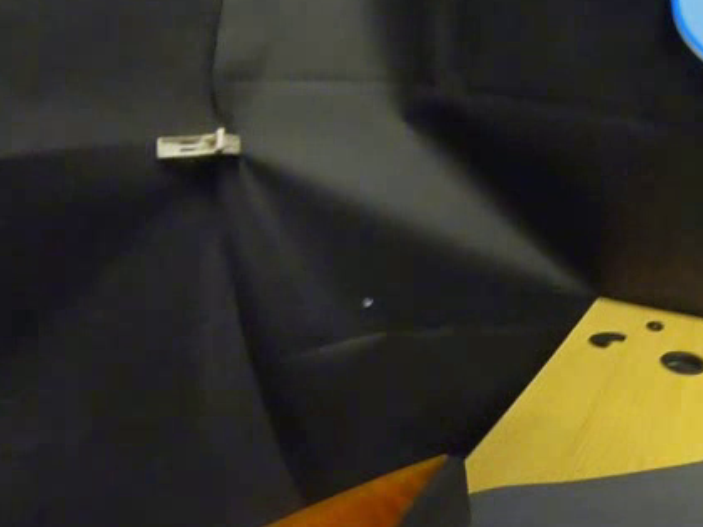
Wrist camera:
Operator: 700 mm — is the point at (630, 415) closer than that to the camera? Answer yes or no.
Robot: yes
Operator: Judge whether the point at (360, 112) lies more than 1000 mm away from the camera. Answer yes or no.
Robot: no
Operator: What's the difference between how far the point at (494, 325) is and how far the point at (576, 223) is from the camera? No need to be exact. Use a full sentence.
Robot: The front-to-back separation from the point at (576, 223) back to the point at (494, 325) is 92 mm.
